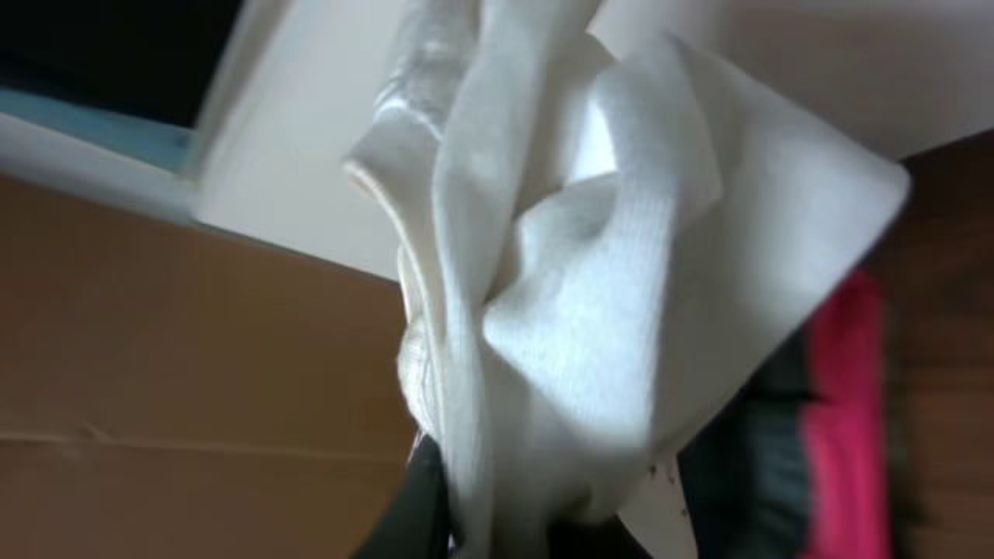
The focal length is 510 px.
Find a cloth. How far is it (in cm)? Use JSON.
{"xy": [637, 211], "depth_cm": 8.1}
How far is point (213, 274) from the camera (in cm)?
52.4
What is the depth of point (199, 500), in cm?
47.0
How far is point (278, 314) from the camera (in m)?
0.558
